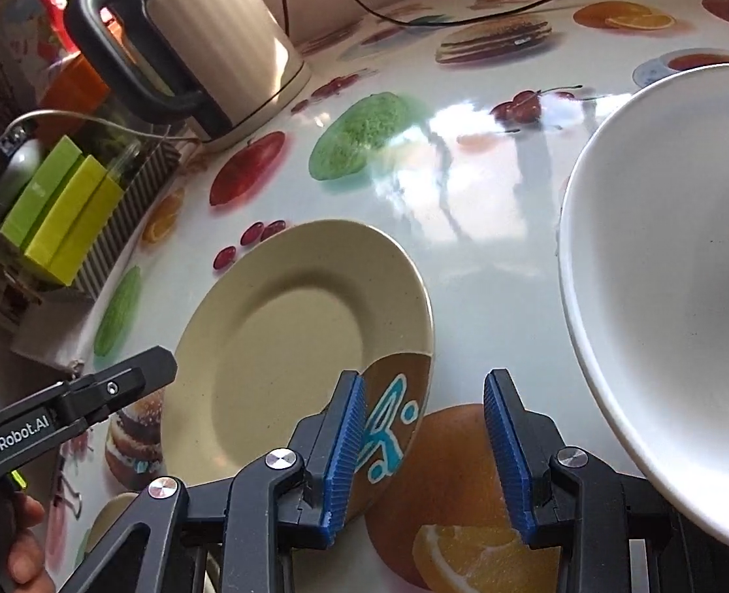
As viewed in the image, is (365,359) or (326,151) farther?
(326,151)

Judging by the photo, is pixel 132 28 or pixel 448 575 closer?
pixel 448 575

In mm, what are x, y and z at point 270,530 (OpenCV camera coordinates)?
(-18, 41, 62)

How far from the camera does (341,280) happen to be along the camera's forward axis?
0.170m

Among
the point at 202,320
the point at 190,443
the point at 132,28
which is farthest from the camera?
the point at 132,28

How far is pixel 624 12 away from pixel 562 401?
28.9cm

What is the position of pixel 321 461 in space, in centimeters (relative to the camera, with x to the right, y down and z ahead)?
(-1.0, 3.6, 8.2)

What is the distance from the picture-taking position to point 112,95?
1.385 feet

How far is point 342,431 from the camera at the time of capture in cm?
9.4

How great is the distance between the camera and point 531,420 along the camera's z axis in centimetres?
8.9

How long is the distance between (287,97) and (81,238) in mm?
303

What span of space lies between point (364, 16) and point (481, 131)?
1.220ft

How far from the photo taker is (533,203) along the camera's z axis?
6.08 inches

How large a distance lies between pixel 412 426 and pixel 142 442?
19.1 cm

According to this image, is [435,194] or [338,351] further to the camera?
[435,194]

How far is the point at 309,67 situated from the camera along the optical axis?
402 mm

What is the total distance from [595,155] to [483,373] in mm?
84

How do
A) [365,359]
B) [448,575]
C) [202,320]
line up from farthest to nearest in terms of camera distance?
[202,320], [365,359], [448,575]

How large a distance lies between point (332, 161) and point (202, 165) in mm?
211

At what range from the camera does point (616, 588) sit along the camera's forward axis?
0.040 meters

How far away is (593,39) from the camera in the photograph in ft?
0.636

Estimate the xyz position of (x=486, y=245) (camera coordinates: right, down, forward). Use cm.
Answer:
(4.9, -2.1, 15.7)

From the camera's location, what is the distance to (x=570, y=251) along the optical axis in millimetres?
63
